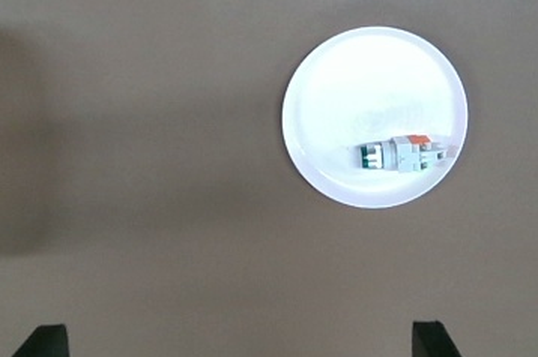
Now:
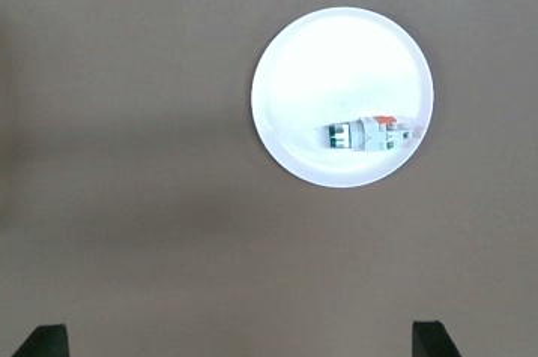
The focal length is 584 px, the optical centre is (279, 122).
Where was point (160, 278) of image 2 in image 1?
[193, 297]
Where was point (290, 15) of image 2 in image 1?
[321, 35]
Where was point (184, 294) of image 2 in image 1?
[217, 313]
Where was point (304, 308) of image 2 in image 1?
[338, 326]
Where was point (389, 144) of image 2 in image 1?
[423, 165]
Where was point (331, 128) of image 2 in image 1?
[363, 148]
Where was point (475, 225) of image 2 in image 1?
[512, 244]
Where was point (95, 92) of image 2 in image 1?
[126, 115]
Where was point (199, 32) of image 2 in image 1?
[228, 53]
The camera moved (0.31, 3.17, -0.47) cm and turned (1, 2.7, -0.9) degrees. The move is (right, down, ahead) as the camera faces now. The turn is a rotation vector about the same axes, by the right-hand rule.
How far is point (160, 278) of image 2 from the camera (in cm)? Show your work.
Same point in image 1: (193, 297)
Lens distortion: small
Corrected for the turn = (193, 297) rotated by (-1, -2.7, 0.9) degrees = (161, 308)
Disparity in y = 308 − 278 = 30 px
Pixels from centre = 308 − 122 = 186 px
Depth = (focal length × move down − pixels from centre × move ahead) ÷ disparity = (584 × 3.17 − 186 × (-0.47)) ÷ 30 = (1851.28 − (-87.42)) ÷ 30 = 1938.7 ÷ 30 = 64.6 cm
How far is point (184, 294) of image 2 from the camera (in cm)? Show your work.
Same point in image 1: (217, 313)
Lens distortion: small
Corrected for the turn = (217, 313) rotated by (-1, -2.7, 0.9) degrees = (185, 324)
Disparity in y = 324 − 294 = 30 px
Pixels from centre = 324 − 122 = 202 px
Depth = (focal length × move down − pixels from centre × move ahead) ÷ disparity = (584 × 3.17 − 202 × (-0.47)) ÷ 30 = (1851.28 − (-94.94)) ÷ 30 = 1946.22 ÷ 30 = 64.9 cm
